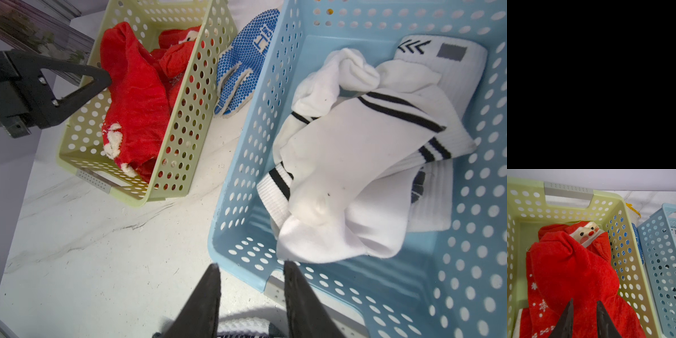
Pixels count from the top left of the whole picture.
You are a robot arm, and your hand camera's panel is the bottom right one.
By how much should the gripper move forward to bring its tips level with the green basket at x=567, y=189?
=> 11.4 cm or so.
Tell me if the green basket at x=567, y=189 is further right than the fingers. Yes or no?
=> No
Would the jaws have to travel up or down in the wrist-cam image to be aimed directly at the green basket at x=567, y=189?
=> It has to go up to point at the green basket at x=567, y=189.
